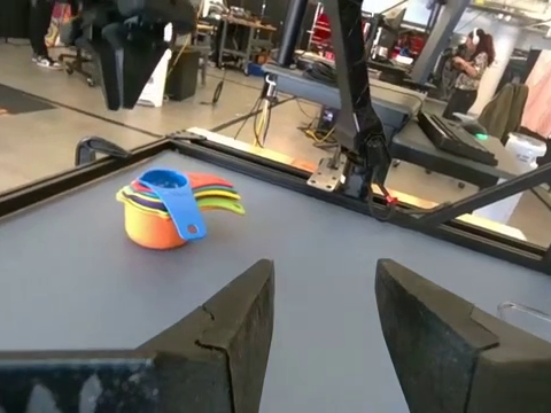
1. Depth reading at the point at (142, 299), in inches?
14.4 inches
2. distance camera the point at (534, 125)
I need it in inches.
155.6 inches
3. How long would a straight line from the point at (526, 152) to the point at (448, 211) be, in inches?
40.4 inches
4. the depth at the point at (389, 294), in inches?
3.6 inches
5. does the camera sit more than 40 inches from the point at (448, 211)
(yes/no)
No
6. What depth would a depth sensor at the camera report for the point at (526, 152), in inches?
53.9 inches
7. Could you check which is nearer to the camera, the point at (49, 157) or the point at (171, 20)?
The point at (171, 20)
